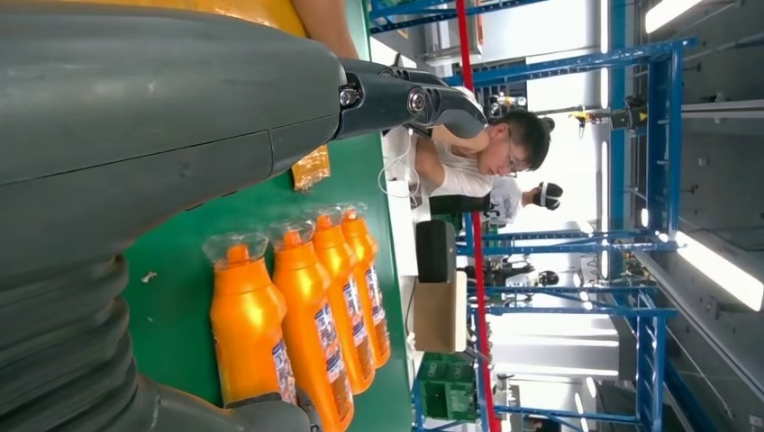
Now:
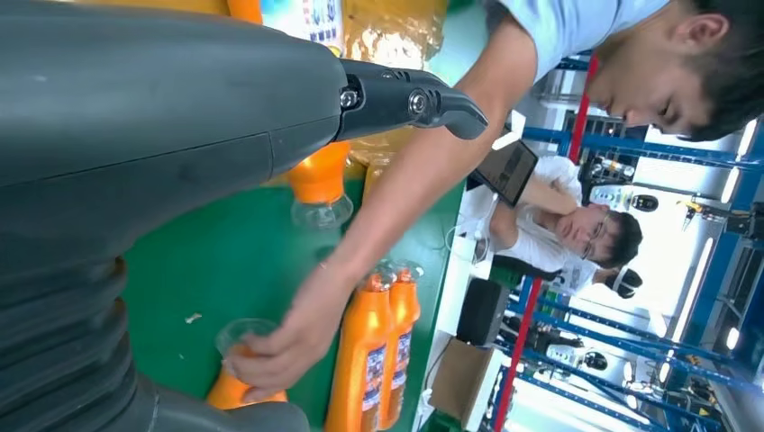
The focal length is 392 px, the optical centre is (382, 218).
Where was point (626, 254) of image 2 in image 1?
[539, 153]
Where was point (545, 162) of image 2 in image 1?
hidden
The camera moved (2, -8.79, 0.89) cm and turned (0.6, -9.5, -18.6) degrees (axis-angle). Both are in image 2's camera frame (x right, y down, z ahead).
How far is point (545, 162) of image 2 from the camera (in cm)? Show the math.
In image 1: hidden, so can't triangulate
Depth by eye ≈ 113.1 cm
